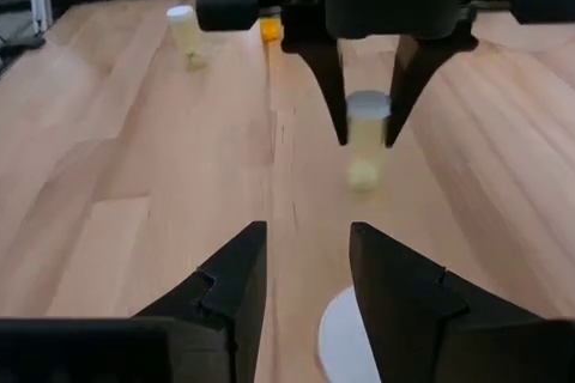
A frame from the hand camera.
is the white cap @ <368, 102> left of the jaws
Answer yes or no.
No.

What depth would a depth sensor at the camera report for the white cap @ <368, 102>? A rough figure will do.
23 centimeters.

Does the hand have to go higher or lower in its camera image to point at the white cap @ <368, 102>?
Up.

